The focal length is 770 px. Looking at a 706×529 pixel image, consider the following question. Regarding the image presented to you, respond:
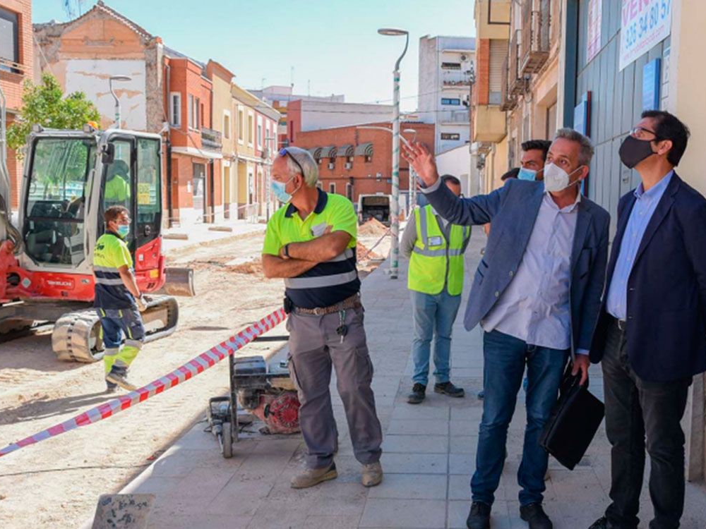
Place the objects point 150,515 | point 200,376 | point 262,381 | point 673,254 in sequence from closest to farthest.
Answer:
point 673,254, point 150,515, point 262,381, point 200,376

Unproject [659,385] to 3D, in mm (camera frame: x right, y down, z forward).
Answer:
(1375, 544, 3432)

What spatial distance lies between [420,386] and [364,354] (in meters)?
1.99

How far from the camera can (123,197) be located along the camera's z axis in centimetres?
1014

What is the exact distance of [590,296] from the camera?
12.7 feet

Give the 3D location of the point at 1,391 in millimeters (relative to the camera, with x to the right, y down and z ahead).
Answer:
(-3506, 1270, 7716)

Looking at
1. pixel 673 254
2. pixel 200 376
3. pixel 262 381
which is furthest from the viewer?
pixel 200 376

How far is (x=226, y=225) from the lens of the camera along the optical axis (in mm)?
39231

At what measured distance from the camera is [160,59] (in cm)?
3392

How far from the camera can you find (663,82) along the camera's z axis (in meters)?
5.27

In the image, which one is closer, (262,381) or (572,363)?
(572,363)

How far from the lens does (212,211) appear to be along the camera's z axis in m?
41.5

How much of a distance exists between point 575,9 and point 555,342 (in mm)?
7196

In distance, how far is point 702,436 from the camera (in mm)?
4255

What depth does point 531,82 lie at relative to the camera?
15.2m

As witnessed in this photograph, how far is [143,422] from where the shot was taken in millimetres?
6654

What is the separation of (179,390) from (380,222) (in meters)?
30.6

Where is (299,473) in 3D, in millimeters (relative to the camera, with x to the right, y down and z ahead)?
(-320, 1261, 4635)

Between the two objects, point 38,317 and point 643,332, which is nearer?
point 643,332

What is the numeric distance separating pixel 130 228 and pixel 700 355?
8053 millimetres

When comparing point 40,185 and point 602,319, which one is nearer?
point 602,319

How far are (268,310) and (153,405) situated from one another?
6.08 metres

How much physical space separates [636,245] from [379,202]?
122 ft
